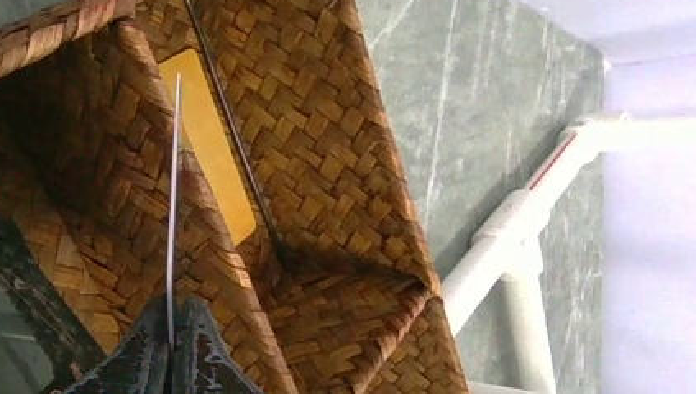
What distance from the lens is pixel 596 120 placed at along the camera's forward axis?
664 millimetres

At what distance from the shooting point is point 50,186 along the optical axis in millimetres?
229

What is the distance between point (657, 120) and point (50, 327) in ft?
1.81

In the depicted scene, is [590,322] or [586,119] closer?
[586,119]

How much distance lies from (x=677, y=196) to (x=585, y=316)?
17.2cm

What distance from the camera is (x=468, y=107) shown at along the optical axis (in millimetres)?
513

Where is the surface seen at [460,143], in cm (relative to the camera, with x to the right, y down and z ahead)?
(7.2, -3.5, 50.2)

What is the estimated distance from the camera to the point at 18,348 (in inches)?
8.58

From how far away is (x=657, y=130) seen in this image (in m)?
0.64

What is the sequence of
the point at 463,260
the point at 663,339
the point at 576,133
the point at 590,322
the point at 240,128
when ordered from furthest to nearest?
the point at 663,339 → the point at 590,322 → the point at 576,133 → the point at 463,260 → the point at 240,128

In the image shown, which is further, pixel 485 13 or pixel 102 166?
pixel 485 13

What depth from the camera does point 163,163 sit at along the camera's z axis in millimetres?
193

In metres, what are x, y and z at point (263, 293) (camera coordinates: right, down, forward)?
(-0.039, 0.044, 0.321)

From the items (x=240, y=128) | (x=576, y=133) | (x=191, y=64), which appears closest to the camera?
(x=191, y=64)

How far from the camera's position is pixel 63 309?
0.23 metres

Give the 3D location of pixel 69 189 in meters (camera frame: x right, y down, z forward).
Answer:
(-0.092, -0.003, 0.224)

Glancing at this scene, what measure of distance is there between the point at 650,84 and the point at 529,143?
0.28 m

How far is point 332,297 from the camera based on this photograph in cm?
30.6

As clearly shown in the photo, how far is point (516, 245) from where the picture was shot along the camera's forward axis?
50.3 centimetres

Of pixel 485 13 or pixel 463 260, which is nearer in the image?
pixel 463 260

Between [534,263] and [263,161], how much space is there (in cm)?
27.5

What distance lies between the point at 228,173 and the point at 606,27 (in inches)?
19.46

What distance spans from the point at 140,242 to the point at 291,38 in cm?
10.0
